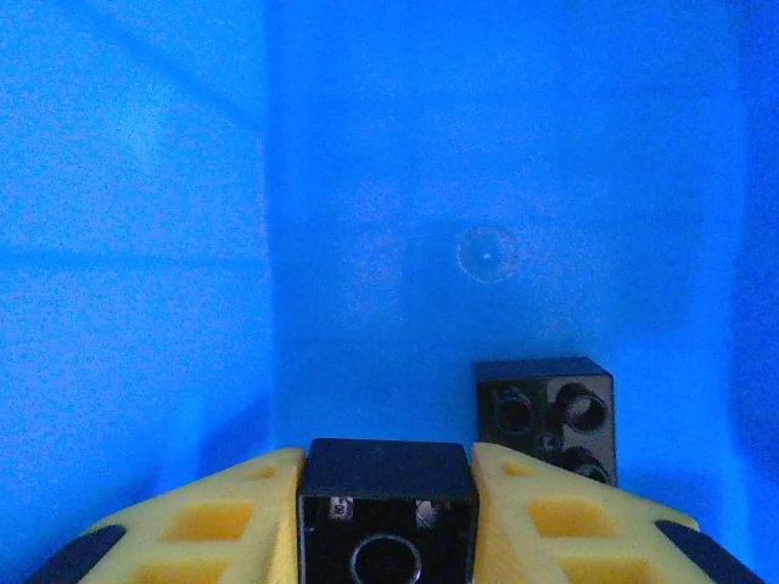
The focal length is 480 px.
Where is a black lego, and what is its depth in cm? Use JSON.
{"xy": [387, 493], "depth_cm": 8.0}
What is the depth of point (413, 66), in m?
0.131
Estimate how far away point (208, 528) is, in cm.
7.0
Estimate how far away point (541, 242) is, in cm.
13.0
